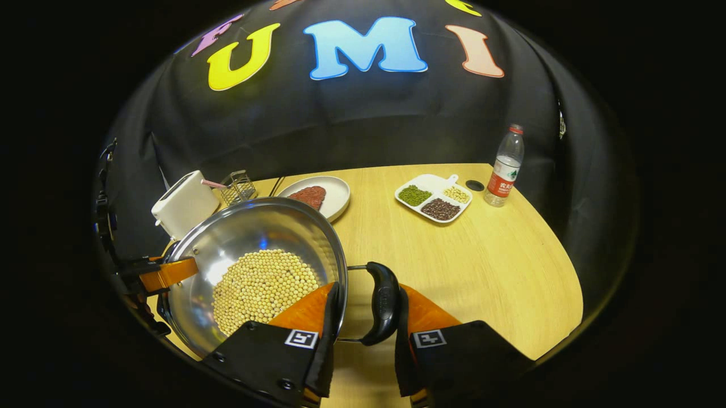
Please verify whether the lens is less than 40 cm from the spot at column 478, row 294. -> yes
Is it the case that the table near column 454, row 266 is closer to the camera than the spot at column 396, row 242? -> yes
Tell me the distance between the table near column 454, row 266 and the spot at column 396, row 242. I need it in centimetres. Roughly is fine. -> 12
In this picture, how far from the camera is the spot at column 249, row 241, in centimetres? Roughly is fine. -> 23
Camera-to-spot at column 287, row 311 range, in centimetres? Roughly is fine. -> 9
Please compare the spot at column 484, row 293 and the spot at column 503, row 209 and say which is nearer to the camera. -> spot at column 484, row 293
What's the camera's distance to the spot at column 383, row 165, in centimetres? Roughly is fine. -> 62
